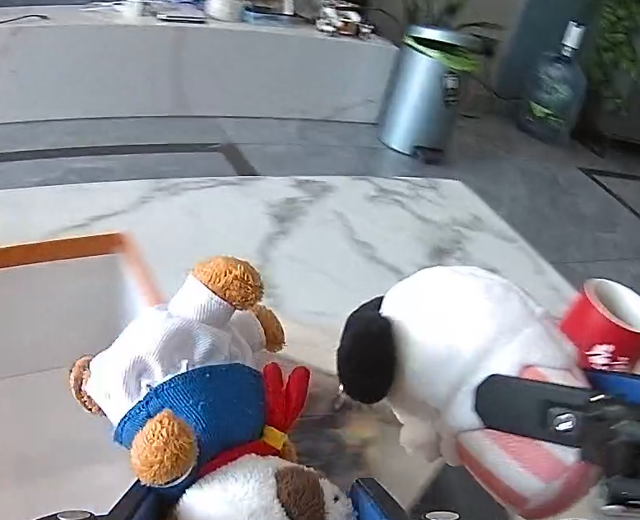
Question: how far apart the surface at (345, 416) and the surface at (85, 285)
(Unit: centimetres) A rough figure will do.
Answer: ~20 cm.

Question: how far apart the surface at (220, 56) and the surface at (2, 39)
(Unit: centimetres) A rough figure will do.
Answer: ~66 cm.

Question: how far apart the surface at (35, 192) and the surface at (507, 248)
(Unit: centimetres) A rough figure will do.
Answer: ~55 cm.

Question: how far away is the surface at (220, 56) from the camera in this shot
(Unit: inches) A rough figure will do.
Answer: ~72 in.

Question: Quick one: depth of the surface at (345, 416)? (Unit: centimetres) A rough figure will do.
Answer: ~42 cm.

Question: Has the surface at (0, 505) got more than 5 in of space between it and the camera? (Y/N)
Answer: Y.

